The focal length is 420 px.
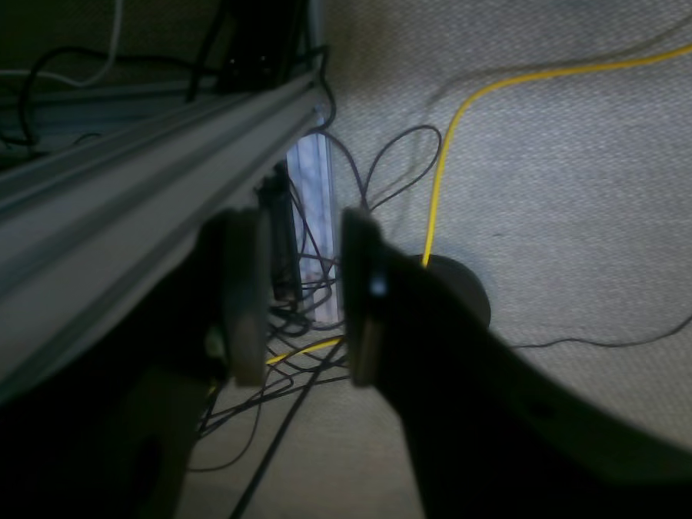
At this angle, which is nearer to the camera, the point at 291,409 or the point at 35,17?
the point at 35,17

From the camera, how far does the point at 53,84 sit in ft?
2.04

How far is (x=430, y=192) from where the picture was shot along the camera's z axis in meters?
0.65

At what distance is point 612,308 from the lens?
71.0 centimetres

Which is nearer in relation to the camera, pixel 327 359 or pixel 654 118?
pixel 654 118

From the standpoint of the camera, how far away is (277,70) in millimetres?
379

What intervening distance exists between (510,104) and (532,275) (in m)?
0.27

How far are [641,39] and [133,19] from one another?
2.150 ft

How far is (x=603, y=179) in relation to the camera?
616mm

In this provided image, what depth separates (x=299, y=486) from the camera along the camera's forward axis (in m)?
1.06

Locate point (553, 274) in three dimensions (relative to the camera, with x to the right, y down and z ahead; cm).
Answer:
(31.8, 2.3, 69.2)

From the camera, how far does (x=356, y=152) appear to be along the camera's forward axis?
62.9cm

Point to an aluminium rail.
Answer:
[41, 214]

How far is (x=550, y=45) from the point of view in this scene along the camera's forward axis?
54.3cm

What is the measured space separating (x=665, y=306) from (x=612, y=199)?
0.21 m

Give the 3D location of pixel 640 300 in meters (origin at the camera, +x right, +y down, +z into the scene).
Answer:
(0.450, 0.063, 0.697)

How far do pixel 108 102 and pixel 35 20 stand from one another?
15.2 centimetres
